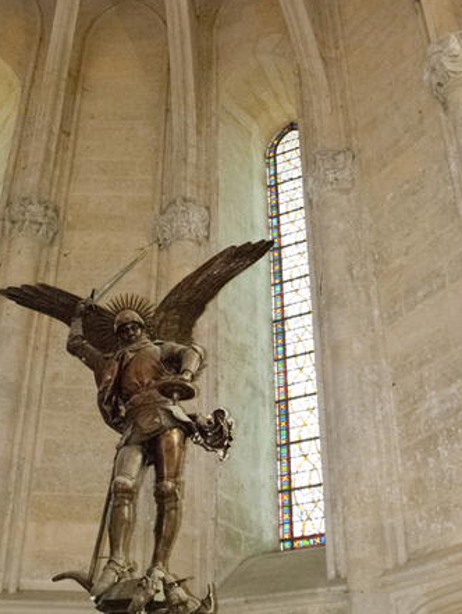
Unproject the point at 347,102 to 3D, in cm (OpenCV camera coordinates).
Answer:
(165, -292, 1241)

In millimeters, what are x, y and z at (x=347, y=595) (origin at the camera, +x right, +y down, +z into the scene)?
(1188, 2953, 9081)

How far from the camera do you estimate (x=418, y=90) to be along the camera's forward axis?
11.3 meters

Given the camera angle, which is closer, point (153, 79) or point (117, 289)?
point (117, 289)

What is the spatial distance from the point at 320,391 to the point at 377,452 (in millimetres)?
1176

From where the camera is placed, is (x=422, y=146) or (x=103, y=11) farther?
(x=103, y=11)

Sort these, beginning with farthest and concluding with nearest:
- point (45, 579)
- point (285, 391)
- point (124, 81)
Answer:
point (124, 81), point (285, 391), point (45, 579)

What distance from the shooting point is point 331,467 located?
32.6 ft

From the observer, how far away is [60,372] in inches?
452

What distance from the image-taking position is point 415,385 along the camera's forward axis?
9.59 m

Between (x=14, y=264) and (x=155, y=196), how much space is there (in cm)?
248

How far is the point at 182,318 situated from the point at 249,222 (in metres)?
6.84

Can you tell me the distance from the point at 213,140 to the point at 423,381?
18.8ft

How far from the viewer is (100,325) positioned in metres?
6.74

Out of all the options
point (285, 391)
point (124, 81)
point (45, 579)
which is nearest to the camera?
point (45, 579)

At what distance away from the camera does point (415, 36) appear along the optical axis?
11762 mm

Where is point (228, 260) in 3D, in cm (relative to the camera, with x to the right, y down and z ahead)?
(-2, -36, 668)

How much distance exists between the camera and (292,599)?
370 inches

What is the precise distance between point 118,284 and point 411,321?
4390mm

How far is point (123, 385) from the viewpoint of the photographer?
6.10 m

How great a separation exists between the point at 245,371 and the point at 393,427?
2.71 meters

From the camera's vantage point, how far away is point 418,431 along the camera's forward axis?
935 centimetres
